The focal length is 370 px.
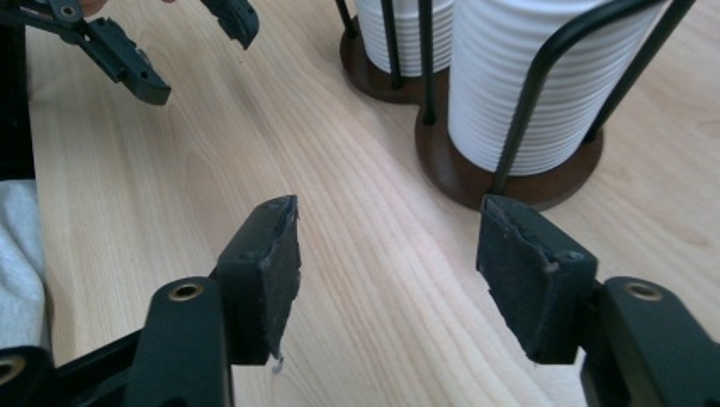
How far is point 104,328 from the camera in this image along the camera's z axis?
0.23 metres

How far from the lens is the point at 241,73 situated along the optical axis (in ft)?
1.00

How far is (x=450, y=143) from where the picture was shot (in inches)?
8.89

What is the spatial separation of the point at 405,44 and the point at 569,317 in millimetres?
198

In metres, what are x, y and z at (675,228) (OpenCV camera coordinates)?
(0.165, 0.013, 0.191)

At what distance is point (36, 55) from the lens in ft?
1.24

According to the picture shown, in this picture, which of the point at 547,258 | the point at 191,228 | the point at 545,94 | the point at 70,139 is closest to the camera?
the point at 547,258

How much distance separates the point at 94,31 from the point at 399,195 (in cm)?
19.9

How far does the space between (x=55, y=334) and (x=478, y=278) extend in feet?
0.87

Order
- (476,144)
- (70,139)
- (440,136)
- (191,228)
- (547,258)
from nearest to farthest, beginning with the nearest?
(547,258) < (476,144) < (440,136) < (191,228) < (70,139)

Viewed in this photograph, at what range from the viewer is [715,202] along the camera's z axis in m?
0.19

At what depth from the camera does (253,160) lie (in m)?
0.26

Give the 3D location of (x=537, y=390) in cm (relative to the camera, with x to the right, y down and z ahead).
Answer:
(8.4, 8.8, 17.2)

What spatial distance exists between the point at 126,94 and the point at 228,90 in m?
0.10

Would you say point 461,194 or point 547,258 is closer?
point 547,258

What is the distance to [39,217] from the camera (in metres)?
0.28

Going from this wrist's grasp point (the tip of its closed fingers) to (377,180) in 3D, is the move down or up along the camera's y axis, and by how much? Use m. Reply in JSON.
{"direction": "up", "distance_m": 0.021}

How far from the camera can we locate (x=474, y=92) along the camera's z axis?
0.17m

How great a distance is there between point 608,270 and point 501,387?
0.08 meters

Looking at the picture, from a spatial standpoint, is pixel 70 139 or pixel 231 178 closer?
pixel 231 178

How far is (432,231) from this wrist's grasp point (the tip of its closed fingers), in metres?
0.11

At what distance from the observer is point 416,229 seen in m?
0.22

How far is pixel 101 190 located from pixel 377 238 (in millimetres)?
220

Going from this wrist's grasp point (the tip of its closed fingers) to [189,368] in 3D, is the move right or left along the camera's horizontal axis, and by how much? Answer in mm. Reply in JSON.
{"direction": "left", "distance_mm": 32}

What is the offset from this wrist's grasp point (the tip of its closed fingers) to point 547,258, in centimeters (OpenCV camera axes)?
(2.7, 0.4, -4.2)

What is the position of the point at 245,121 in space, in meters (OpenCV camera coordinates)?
(-0.087, -0.063, 0.282)
